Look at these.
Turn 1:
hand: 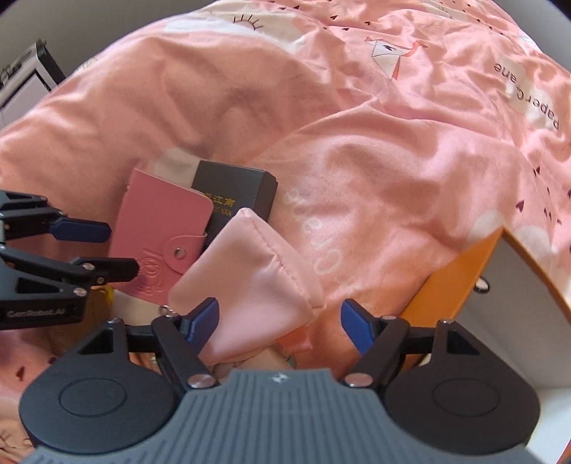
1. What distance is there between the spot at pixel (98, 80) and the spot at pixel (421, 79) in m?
~0.367 metres
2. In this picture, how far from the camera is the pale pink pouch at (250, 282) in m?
~0.172 metres
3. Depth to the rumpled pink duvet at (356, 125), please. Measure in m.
~0.225 metres
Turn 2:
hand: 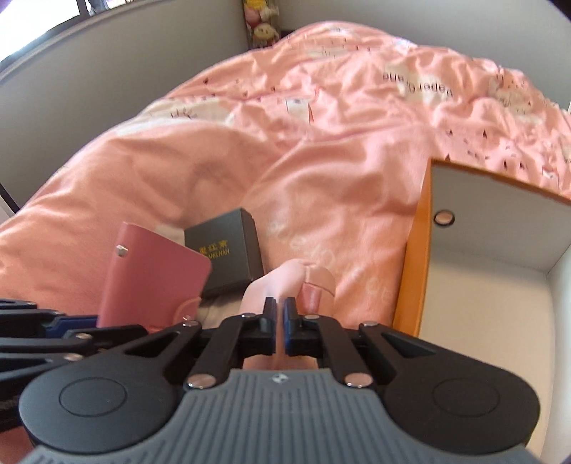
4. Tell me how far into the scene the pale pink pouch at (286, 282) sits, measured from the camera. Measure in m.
~0.143 metres
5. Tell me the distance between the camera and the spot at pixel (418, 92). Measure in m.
~0.448 metres
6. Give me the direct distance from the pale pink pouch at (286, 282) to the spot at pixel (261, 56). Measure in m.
~0.641 metres
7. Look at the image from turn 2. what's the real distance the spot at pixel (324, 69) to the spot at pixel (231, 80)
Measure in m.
~0.209 metres
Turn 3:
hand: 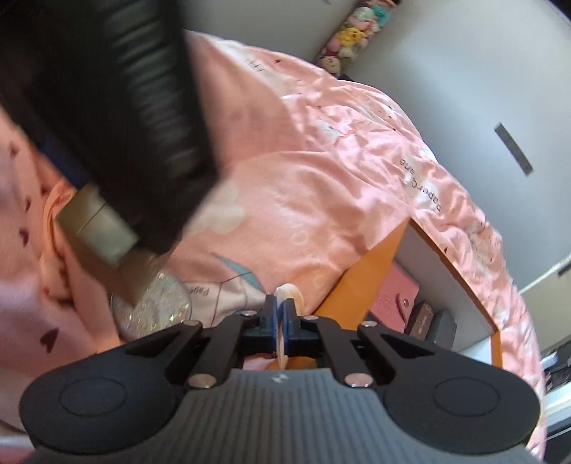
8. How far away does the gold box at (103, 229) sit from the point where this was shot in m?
~0.089 metres
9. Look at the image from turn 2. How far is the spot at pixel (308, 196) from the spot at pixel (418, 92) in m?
~0.406 metres
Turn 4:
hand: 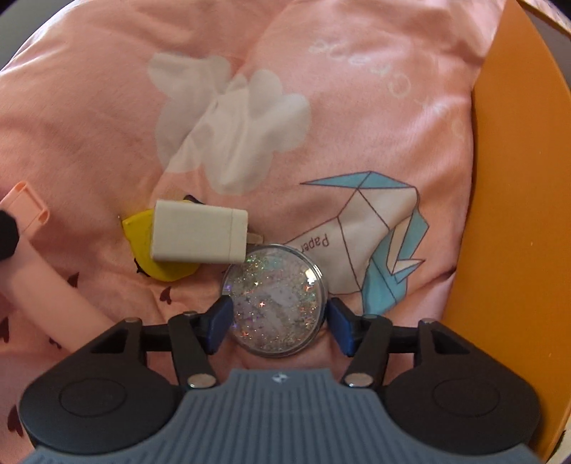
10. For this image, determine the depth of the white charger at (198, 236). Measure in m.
~0.137 metres
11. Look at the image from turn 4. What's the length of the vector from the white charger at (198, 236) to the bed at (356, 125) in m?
~0.109 metres
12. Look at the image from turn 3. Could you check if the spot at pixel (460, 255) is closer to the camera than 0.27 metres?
no
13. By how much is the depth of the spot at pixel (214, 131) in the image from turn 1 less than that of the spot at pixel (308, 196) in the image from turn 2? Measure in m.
0.045 metres
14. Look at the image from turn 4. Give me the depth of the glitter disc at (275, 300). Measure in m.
~0.134 metres
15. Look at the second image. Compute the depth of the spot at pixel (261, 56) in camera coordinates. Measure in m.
~0.561 metres
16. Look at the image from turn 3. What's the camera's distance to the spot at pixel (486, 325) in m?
~0.259 metres
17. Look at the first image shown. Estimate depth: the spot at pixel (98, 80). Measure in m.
~0.171 metres
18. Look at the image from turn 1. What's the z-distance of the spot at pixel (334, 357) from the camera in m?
~0.200 metres
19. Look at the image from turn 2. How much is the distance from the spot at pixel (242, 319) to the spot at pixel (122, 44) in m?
~1.530 metres
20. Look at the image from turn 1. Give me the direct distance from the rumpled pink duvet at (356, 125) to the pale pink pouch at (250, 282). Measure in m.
~0.169 metres
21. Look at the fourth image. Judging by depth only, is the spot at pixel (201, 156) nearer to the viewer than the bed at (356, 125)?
no
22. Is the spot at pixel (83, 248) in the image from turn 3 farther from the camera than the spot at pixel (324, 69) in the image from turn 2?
no
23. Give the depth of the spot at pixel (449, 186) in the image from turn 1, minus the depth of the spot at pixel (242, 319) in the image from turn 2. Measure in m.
0.108 metres
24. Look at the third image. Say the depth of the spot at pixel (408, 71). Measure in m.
~1.562 metres
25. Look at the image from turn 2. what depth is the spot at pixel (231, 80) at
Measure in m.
~0.515 metres
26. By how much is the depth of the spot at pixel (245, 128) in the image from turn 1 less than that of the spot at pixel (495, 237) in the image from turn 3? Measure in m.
0.531 metres
